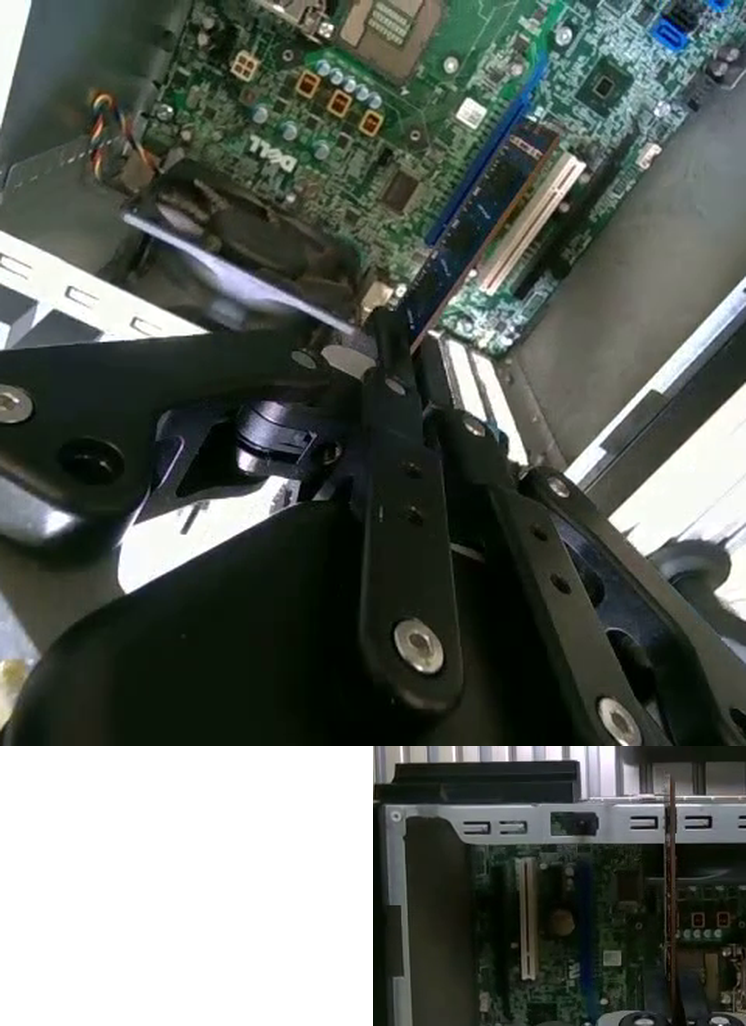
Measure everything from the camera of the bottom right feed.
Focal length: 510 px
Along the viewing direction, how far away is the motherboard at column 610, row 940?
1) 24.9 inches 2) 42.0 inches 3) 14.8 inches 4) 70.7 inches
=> 3
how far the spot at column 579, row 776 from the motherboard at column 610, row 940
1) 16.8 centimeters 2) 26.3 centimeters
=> 1
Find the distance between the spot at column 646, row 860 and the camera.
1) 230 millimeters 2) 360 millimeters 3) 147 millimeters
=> 2
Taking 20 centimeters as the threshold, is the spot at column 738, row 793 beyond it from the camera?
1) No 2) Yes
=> 2
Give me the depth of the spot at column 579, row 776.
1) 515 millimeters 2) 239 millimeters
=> 2
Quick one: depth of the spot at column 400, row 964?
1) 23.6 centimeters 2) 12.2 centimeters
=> 1
